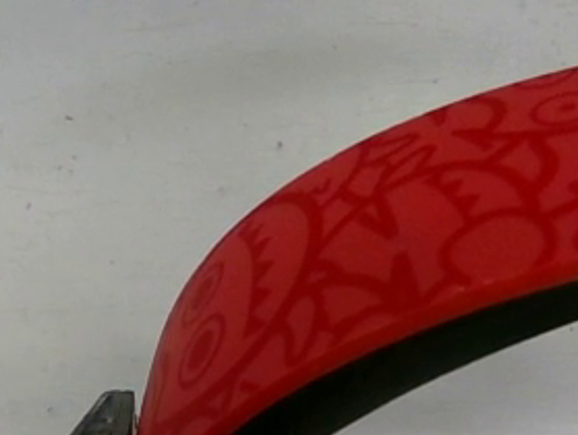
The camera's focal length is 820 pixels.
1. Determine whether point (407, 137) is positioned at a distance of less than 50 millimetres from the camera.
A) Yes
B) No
B
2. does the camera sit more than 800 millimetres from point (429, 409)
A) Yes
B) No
B
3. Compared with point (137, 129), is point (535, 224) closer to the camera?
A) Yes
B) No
A
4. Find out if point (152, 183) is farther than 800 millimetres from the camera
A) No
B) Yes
A
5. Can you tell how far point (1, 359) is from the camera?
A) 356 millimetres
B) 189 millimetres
A
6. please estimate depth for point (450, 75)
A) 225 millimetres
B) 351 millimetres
B
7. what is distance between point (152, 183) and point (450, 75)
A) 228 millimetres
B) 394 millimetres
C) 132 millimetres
C
